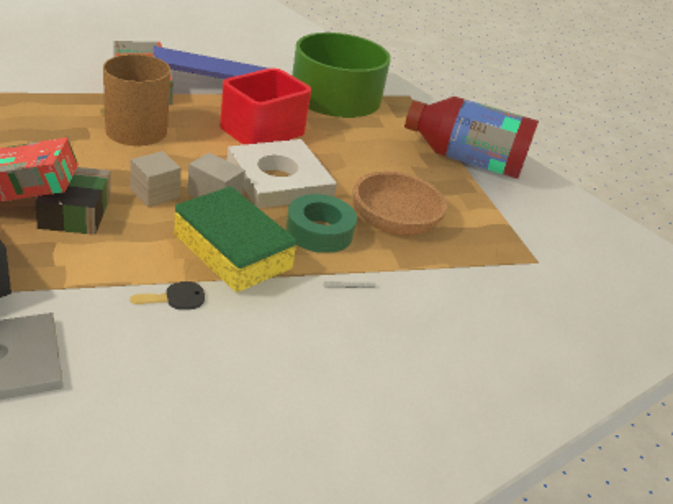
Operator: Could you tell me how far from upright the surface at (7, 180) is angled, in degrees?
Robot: 0°
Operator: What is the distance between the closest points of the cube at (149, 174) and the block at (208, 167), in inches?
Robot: 0.4 inches
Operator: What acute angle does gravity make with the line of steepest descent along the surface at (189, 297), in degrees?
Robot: 88°
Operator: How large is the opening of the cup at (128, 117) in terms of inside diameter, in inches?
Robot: 2.3 inches
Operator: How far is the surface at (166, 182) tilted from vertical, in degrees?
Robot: 1°
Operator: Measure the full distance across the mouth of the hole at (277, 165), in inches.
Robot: 1.5 inches
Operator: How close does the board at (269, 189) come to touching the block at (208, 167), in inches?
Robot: 0.3 inches
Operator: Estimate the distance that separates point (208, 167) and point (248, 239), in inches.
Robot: 3.9 inches
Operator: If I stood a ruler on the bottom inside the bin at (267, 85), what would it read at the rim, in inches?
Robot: 1.7 inches
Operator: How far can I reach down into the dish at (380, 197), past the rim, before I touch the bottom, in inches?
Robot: 0.6 inches
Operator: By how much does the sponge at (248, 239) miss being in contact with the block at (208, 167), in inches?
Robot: 0.2 inches
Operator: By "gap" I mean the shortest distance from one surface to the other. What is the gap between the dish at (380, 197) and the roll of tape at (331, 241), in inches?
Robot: 0.4 inches
